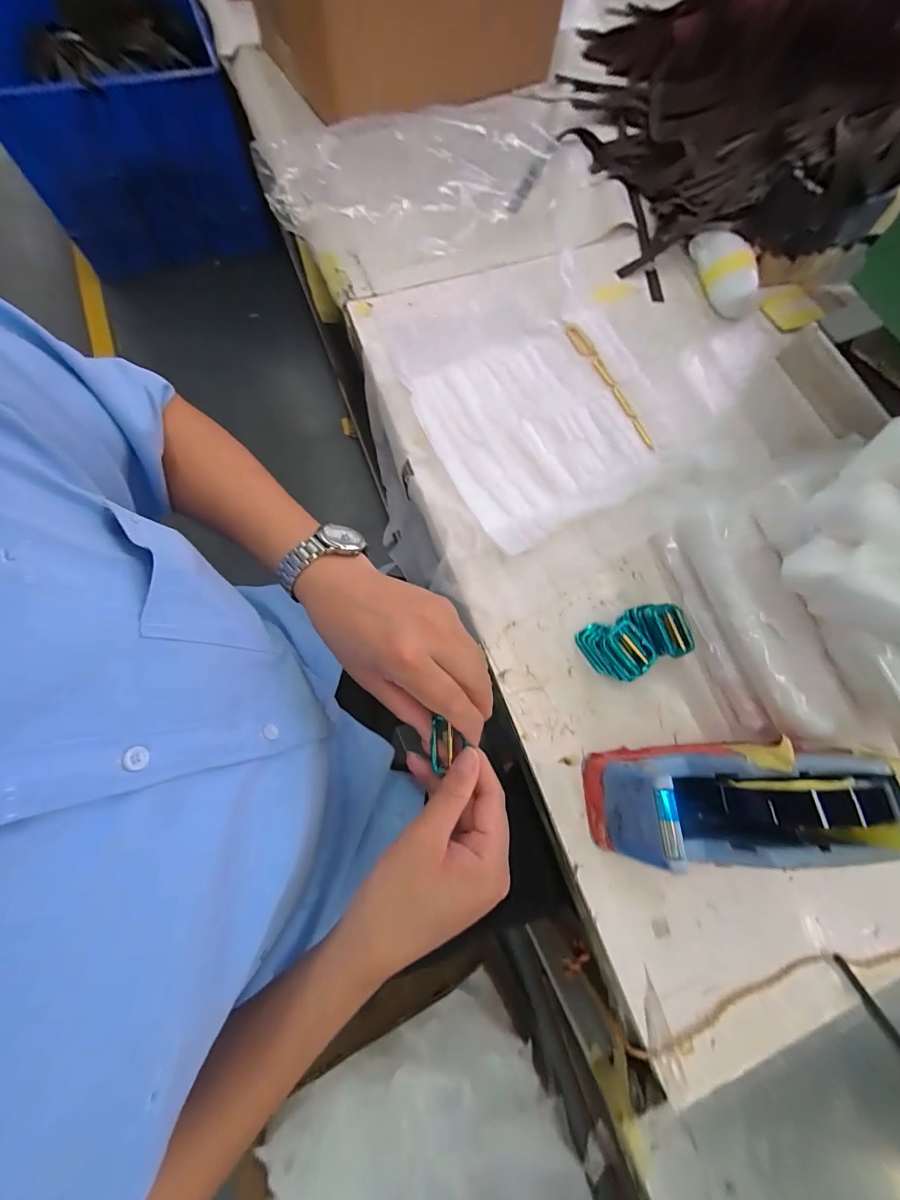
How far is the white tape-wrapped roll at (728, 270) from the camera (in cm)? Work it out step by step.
Opposite edges: (726, 231), (726, 319)
Real size: about 11.0 cm
Size in pixels = 319 - 231 = 88 px
Focal length: about 410 px
Depth = focal length * real size / size in pixels = 410 * 11.0 / 88 = 51.2 cm
